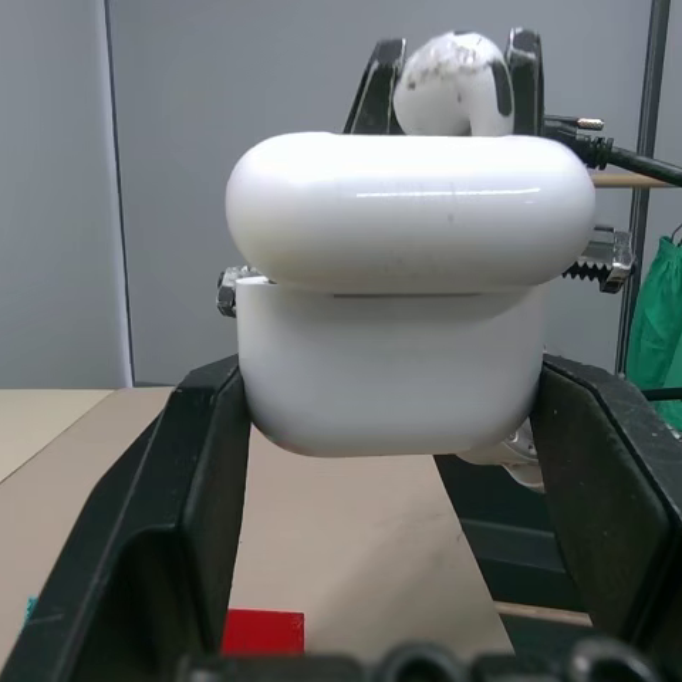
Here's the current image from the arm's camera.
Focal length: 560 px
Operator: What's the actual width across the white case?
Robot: roughly 4.6 cm
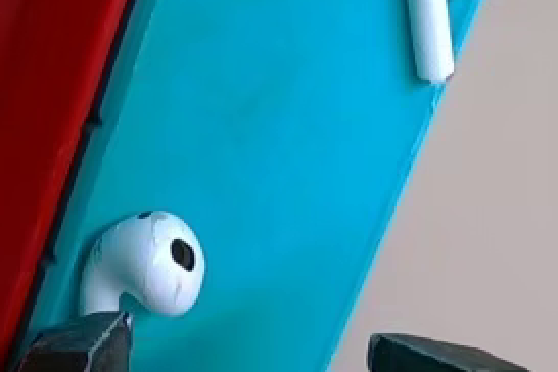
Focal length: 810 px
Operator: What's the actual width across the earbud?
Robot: roughly 1.7 cm
